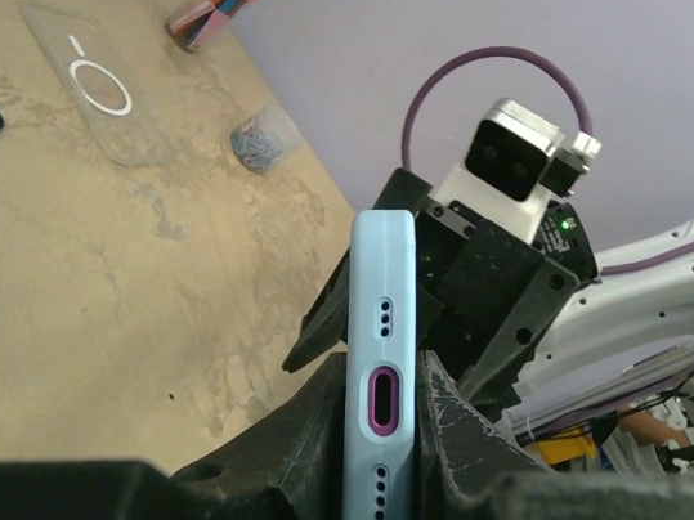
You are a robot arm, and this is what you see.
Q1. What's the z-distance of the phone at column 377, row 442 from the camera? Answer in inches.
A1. Around 3.5 inches.

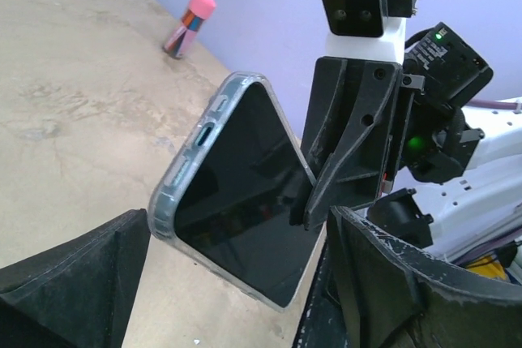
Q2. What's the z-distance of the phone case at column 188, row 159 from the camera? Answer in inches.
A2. Around 4.6 inches.

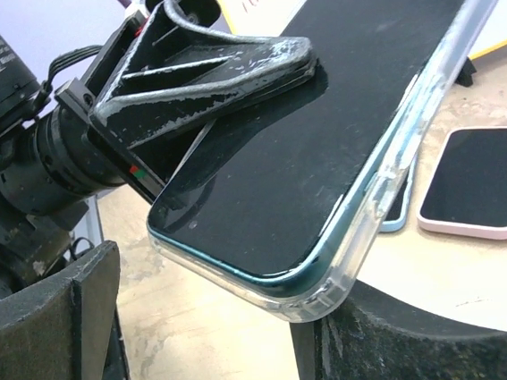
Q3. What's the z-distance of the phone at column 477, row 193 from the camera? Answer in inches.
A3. Around 13.4 inches.

